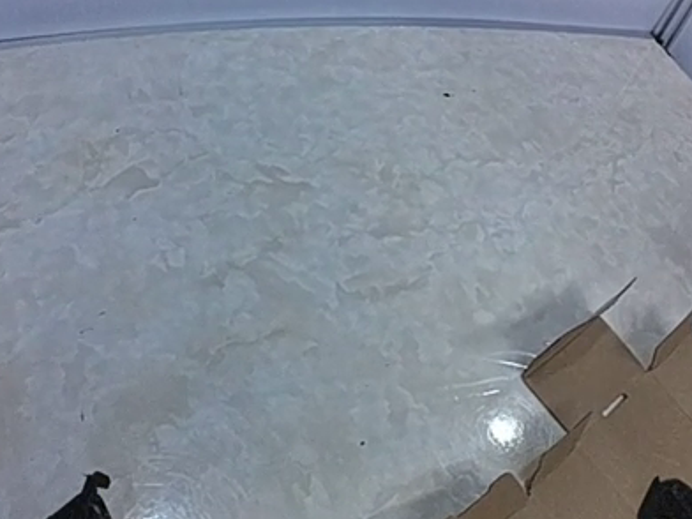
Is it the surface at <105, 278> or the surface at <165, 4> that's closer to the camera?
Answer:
surface at <105, 278>
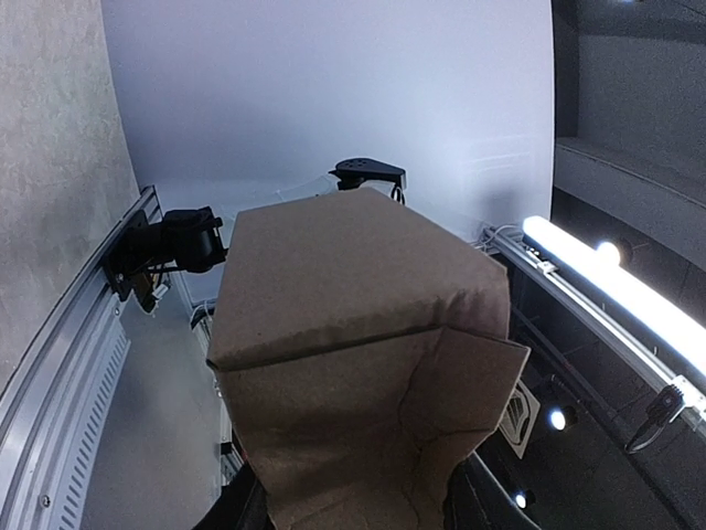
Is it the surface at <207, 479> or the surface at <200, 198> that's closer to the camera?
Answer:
surface at <207, 479>
